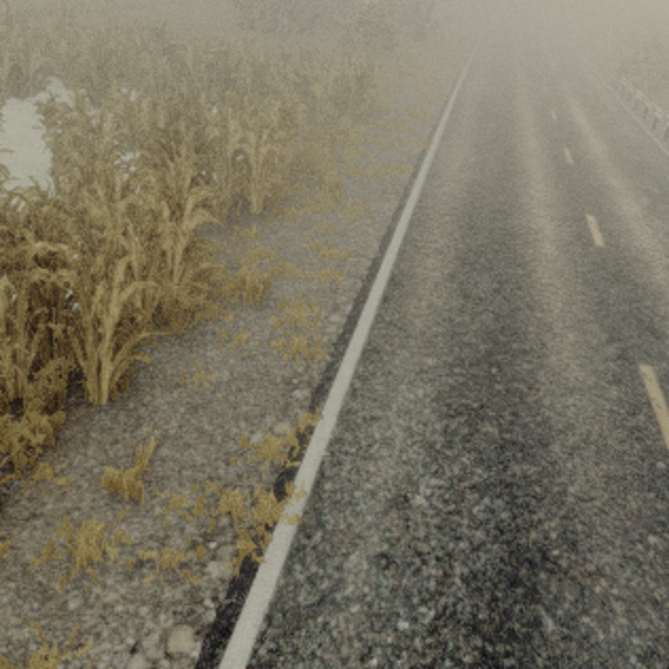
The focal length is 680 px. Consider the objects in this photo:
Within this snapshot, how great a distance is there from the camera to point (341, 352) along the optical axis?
8.30 metres

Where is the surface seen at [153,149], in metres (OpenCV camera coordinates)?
(-2.92, -3.08, 10.90)

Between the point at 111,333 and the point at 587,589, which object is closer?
the point at 587,589

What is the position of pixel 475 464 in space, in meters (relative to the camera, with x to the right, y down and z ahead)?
(1.38, 1.18, 6.75)

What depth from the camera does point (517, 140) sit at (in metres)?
18.4

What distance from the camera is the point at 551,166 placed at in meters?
16.5

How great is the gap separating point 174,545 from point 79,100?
10.3 m

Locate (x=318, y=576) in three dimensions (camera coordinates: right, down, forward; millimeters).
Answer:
(-91, 1764, 5560)

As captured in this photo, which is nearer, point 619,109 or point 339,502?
point 339,502

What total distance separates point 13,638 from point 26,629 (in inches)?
3.3

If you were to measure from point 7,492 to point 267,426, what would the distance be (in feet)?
7.61

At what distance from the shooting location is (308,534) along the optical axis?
5.90m

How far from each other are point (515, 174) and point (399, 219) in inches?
187

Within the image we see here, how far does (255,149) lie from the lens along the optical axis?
1123 centimetres

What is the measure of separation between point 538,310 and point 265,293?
3876 mm

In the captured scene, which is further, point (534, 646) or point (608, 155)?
point (608, 155)

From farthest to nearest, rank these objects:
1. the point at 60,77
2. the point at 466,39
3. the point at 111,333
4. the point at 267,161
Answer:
the point at 466,39, the point at 60,77, the point at 267,161, the point at 111,333

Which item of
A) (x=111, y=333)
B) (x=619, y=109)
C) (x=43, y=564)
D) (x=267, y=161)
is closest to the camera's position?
(x=43, y=564)

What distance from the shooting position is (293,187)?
1318 cm

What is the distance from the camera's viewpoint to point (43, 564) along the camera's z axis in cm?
560

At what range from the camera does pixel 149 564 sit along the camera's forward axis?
5.71m

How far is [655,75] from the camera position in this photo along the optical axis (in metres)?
31.3

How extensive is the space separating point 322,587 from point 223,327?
3.95m
